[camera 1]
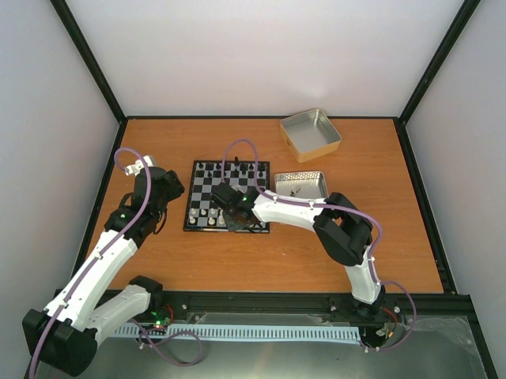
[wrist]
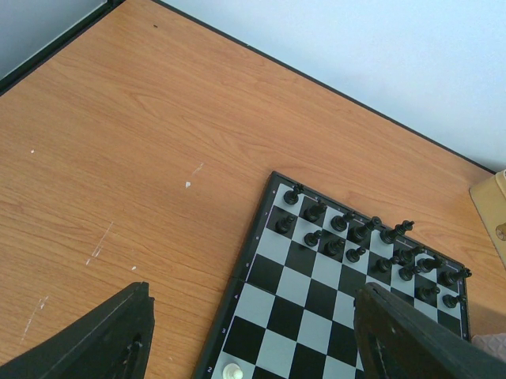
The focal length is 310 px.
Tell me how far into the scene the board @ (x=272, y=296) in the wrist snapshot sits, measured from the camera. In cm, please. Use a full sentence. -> The distance between the camera and the board @ (x=272, y=296) in the wrist snapshot comes out to 29.9 cm.
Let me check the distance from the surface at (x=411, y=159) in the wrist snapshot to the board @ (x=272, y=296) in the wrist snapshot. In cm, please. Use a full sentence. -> A straight line from the surface at (x=411, y=159) in the wrist snapshot to the board @ (x=272, y=296) in the wrist snapshot would be 34.9 cm long.
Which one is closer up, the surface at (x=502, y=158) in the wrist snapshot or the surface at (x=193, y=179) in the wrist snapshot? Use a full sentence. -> When the surface at (x=502, y=158) in the wrist snapshot and the surface at (x=193, y=179) in the wrist snapshot are compared by distance to the camera, the closer is the surface at (x=193, y=179) in the wrist snapshot.
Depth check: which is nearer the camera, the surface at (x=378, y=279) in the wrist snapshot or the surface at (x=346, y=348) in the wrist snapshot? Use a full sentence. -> For the surface at (x=378, y=279) in the wrist snapshot versus the surface at (x=346, y=348) in the wrist snapshot, closer to the camera is the surface at (x=346, y=348) in the wrist snapshot.
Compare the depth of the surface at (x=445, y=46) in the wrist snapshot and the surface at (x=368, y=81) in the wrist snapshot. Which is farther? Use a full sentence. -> Between the surface at (x=445, y=46) in the wrist snapshot and the surface at (x=368, y=81) in the wrist snapshot, the more distant from the lens is the surface at (x=368, y=81) in the wrist snapshot.
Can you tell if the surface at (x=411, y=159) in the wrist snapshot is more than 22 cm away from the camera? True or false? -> True.
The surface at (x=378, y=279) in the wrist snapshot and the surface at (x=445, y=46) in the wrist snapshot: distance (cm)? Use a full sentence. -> Going straight from the surface at (x=378, y=279) in the wrist snapshot to the surface at (x=445, y=46) in the wrist snapshot covers 35.9 cm.
